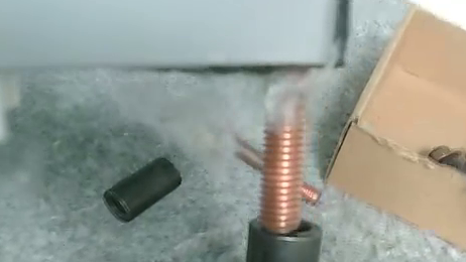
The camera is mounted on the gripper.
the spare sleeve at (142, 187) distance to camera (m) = 0.217
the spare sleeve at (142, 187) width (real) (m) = 0.018
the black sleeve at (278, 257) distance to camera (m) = 0.112
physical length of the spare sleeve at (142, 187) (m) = 0.037
